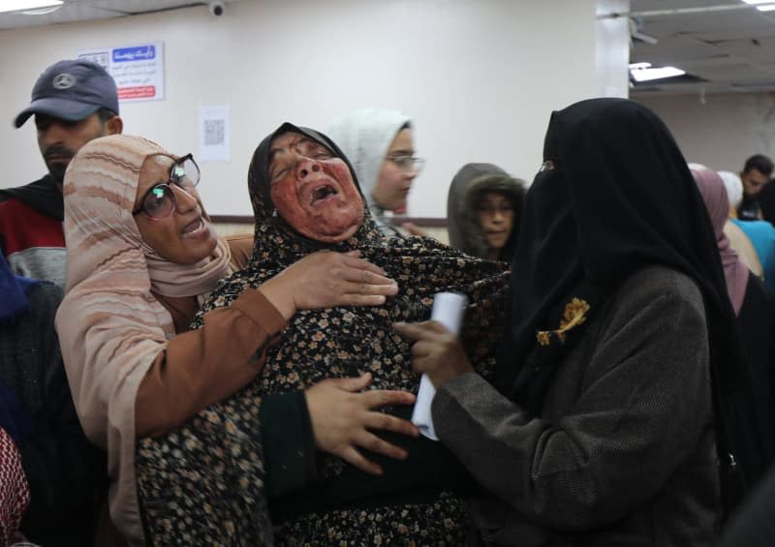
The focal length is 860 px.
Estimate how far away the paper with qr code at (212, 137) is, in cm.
592.2
